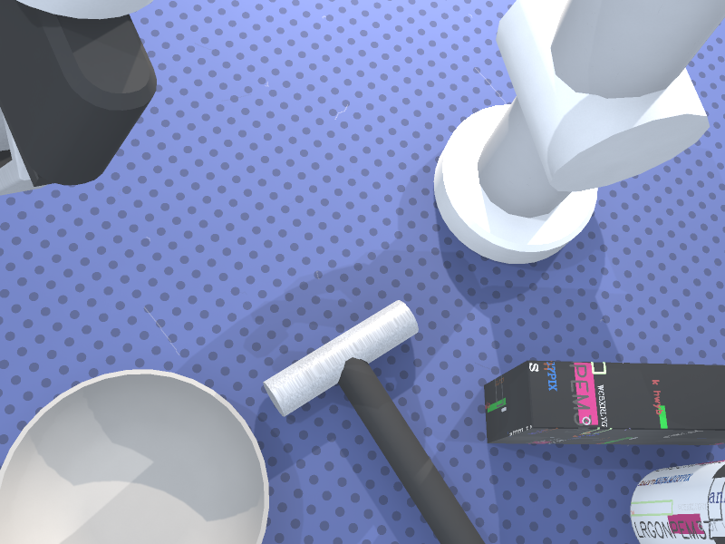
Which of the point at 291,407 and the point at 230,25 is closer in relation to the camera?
the point at 291,407

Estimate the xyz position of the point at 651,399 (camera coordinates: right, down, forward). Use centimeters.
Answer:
(17.7, 7.8, 47.4)

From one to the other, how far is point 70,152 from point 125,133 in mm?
18

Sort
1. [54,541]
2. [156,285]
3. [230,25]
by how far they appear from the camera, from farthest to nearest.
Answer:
[230,25] → [156,285] → [54,541]

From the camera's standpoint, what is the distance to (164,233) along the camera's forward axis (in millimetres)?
554

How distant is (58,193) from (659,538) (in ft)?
1.545

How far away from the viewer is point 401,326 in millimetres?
532

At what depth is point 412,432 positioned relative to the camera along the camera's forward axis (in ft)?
1.697

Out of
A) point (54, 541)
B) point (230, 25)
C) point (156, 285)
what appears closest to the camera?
point (54, 541)

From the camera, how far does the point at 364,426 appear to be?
20.97 inches

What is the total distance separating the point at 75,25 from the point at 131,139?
363mm

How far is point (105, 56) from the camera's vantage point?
8.80 inches

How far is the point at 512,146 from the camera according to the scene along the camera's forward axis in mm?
502

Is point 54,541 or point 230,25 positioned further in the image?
point 230,25

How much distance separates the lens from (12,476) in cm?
46.1

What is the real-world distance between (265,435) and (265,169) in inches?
7.73

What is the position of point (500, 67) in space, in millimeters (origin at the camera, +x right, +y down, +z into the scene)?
(114, -169, 641)

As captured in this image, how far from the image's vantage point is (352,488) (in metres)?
0.519

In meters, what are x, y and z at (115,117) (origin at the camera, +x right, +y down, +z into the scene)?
(-0.072, -0.045, 0.227)

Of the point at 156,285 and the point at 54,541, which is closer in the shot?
the point at 54,541

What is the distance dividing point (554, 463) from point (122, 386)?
298 mm

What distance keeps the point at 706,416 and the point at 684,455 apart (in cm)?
9.8

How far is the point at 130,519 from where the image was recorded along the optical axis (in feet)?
1.603
